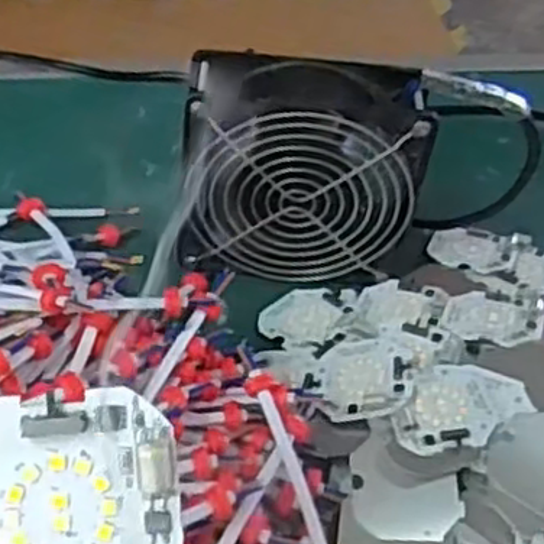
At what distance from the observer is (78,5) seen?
1.92 meters

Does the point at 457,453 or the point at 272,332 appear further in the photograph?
the point at 272,332

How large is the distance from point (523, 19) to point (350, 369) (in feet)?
5.97

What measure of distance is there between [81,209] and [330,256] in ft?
0.48

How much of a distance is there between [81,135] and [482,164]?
256 millimetres

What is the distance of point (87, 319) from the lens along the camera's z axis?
398 millimetres

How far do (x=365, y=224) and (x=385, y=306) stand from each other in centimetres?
4.5

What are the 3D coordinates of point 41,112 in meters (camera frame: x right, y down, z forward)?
(-0.149, -0.103, 0.593)

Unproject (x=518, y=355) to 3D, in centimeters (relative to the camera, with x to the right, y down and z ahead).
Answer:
(11.6, 3.9, 44.8)

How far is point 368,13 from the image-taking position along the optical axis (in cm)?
209.1

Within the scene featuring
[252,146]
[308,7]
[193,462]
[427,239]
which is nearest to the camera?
[193,462]

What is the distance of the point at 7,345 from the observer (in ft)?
1.20

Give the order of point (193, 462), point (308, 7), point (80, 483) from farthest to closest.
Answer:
point (308, 7)
point (193, 462)
point (80, 483)

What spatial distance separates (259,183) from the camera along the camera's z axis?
1.519ft

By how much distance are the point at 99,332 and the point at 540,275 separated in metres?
0.26

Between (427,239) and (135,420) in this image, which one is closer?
(135,420)

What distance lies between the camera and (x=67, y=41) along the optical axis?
1.77 m

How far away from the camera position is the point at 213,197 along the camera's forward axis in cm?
46.7

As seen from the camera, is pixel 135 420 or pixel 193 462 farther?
pixel 193 462

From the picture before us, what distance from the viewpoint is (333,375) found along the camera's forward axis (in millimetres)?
445

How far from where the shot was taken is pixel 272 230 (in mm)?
484

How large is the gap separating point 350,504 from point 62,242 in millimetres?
204

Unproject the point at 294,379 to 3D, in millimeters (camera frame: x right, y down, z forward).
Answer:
(11, 52, 454)
